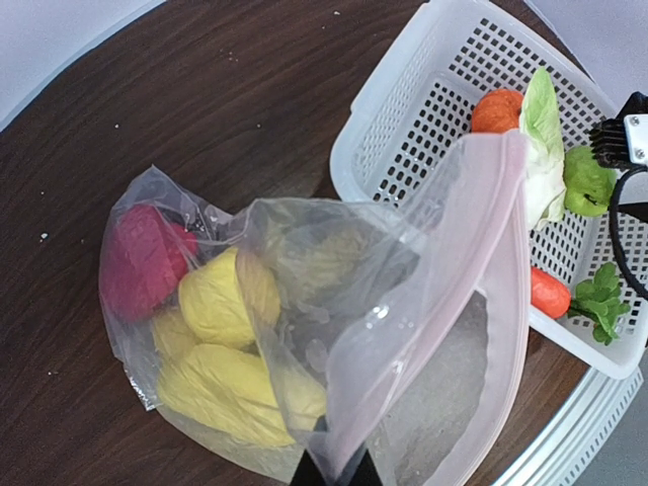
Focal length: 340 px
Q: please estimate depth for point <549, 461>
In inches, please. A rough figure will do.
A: 12
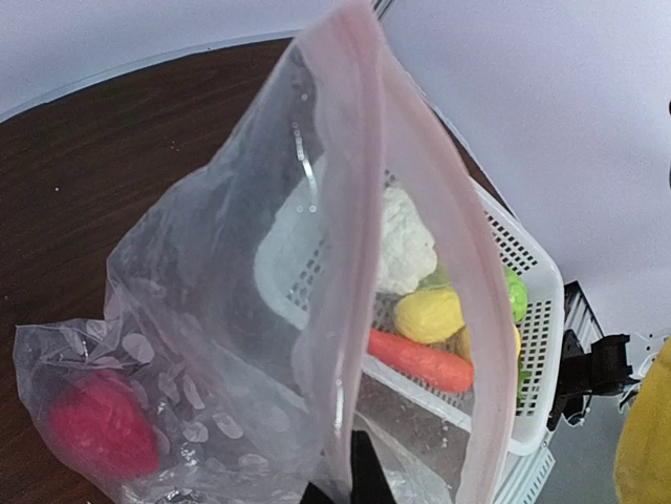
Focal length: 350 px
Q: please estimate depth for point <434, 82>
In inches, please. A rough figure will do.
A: 25
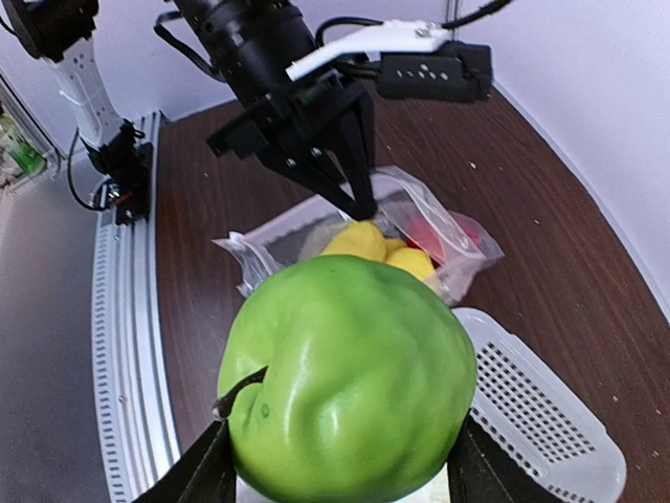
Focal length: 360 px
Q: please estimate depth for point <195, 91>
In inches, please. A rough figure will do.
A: 28
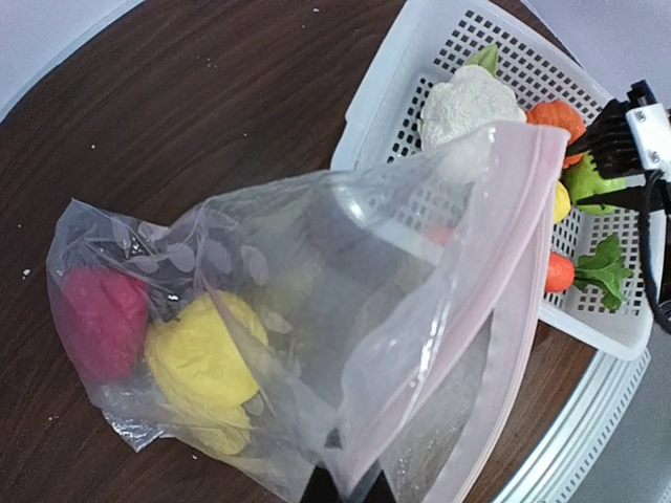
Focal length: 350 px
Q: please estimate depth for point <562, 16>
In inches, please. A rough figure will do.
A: 16
